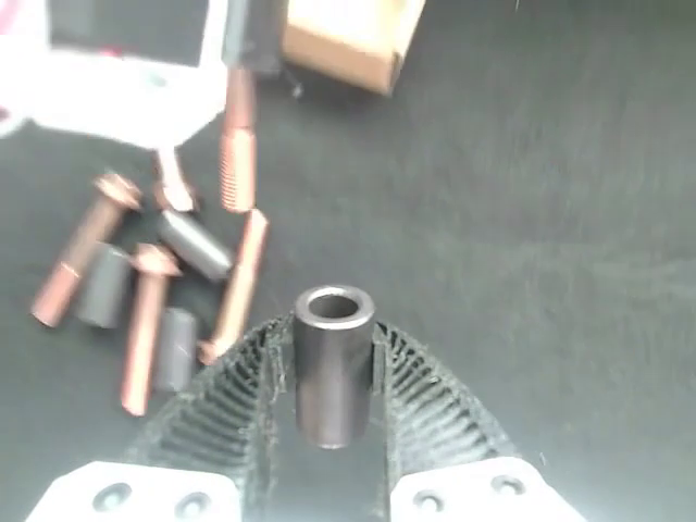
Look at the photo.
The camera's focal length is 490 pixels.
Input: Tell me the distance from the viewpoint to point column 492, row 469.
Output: 0.079m.
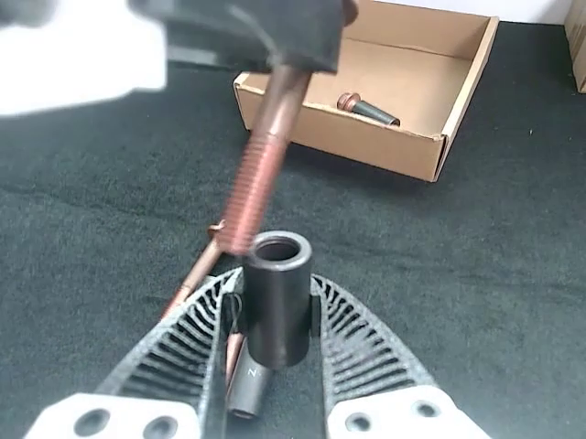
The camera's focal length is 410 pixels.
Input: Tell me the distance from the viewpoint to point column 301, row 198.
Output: 0.285m.
